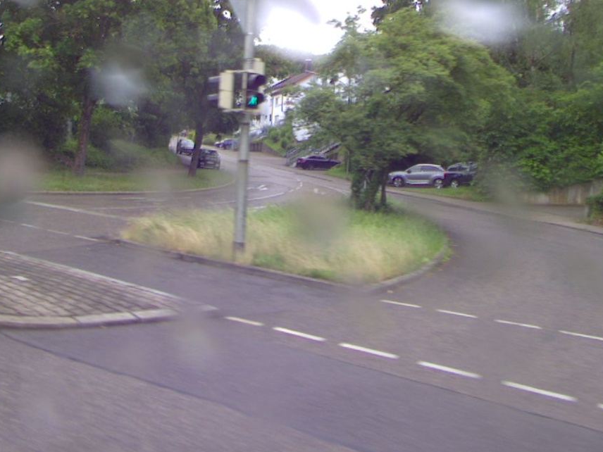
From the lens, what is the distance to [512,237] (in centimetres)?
2161

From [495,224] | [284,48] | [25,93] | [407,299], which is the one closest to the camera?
[407,299]

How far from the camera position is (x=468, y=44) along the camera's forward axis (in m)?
18.6

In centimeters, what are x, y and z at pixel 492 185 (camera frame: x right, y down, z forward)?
(980, -206, 3695)

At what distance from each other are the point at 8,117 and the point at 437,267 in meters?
22.5

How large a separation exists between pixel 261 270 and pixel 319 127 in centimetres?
1119

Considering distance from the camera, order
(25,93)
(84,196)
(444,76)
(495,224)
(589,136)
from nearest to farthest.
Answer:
1. (444,76)
2. (84,196)
3. (495,224)
4. (25,93)
5. (589,136)

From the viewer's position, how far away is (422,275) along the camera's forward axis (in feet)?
39.2

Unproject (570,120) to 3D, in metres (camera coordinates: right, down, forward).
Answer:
(13.48, -5.19, 36.00)

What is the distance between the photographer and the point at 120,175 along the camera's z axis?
3162 centimetres

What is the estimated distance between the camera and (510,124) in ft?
119

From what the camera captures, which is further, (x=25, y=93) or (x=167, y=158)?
(x=167, y=158)

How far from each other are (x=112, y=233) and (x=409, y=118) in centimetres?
1109

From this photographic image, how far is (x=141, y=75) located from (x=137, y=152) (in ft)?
54.4

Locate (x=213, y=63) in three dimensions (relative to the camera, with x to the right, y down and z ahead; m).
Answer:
(-4.45, -7.80, 33.92)

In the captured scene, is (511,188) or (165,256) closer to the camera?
(165,256)

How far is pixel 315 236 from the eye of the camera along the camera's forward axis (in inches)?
506

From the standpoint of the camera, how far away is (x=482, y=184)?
1475 inches

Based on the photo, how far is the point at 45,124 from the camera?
31199mm

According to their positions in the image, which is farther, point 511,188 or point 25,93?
point 511,188

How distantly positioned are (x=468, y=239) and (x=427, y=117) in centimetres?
347

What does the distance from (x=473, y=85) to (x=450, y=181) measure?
74.9ft

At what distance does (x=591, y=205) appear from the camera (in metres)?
29.8
